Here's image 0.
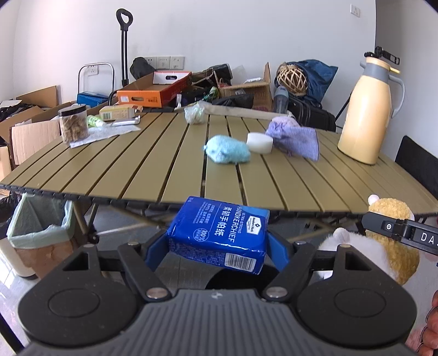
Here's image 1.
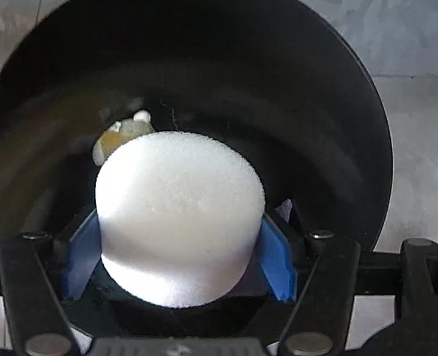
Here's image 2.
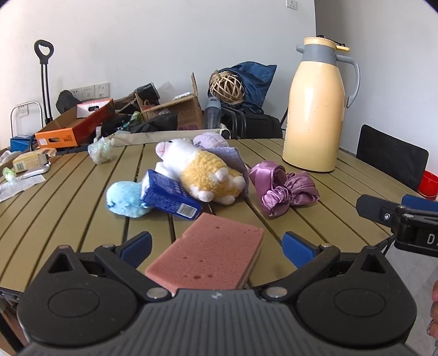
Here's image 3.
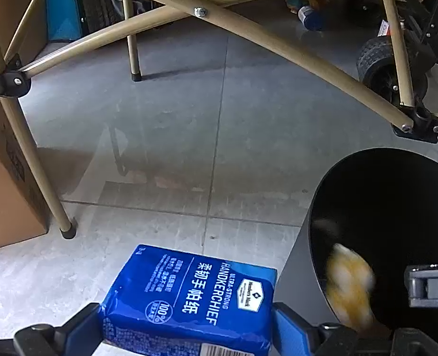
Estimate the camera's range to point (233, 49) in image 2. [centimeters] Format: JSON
{"result_cm": 103.7}

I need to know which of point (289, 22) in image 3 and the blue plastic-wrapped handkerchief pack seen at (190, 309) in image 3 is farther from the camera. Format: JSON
{"result": "point (289, 22) in image 3"}

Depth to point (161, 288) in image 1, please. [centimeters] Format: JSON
{"result_cm": 12.8}

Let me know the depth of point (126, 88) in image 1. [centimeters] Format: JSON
{"result_cm": 36.7}

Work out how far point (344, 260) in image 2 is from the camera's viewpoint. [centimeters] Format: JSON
{"result_cm": 8.0}

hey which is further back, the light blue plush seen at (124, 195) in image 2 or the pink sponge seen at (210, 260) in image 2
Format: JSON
{"result": "light blue plush"}

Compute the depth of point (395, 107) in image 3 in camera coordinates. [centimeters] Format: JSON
{"result_cm": 27.6}

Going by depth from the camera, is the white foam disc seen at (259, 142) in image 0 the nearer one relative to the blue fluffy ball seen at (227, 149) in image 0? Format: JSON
{"result": false}

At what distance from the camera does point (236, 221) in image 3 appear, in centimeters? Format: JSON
{"result_cm": 57.4}

